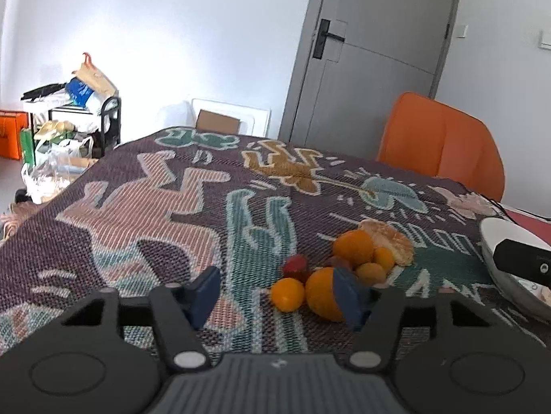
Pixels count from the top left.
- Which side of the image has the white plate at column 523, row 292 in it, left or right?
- right
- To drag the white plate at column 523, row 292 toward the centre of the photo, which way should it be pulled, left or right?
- left
